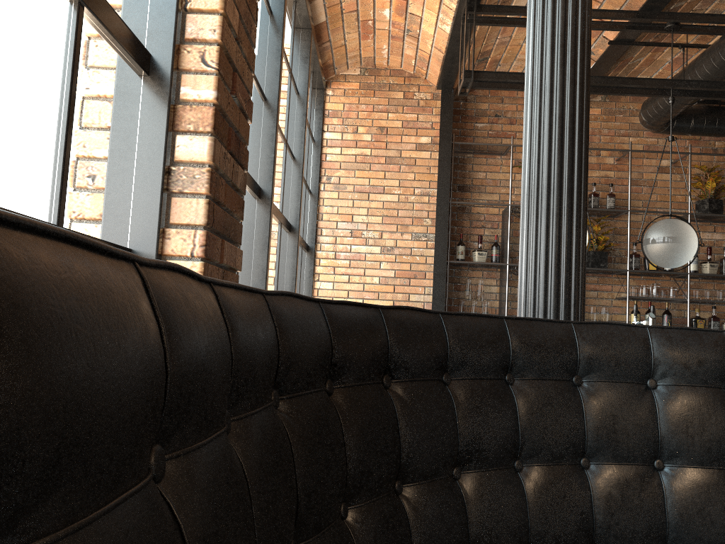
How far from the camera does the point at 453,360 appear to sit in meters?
1.22

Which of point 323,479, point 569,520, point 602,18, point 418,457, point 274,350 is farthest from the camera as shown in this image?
point 602,18

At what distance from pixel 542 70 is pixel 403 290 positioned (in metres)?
4.02

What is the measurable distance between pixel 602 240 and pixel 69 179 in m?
5.45

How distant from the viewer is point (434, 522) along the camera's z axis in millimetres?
1067

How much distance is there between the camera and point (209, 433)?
48 cm

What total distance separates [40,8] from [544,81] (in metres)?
1.39

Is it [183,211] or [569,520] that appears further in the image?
[183,211]

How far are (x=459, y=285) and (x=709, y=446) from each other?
4944 mm

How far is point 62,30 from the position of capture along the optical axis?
133 centimetres

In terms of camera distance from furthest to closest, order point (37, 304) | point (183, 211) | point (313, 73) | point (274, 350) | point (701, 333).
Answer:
1. point (313, 73)
2. point (183, 211)
3. point (701, 333)
4. point (274, 350)
5. point (37, 304)

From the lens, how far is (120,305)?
0.33 meters

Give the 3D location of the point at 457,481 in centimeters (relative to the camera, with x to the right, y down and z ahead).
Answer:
(18, 39, 117)

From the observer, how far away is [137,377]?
13.0 inches

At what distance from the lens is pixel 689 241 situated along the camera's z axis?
413 centimetres

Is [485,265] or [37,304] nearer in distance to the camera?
[37,304]

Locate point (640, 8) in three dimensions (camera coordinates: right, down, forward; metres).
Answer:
(1.94, -1.84, 4.39)

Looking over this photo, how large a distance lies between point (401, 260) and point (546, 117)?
4014 mm

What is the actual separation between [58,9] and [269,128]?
7.28 feet

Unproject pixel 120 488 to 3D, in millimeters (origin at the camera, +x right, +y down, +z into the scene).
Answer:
(-118, 106, 307)

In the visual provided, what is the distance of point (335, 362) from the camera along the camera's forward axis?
94cm

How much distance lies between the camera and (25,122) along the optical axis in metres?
1.21

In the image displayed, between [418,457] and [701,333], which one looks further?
[701,333]
